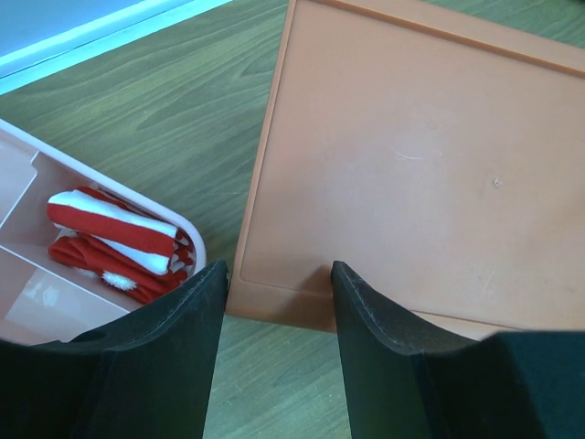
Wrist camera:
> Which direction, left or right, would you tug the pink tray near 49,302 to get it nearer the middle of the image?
right
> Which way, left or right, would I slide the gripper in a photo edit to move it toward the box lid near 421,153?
right
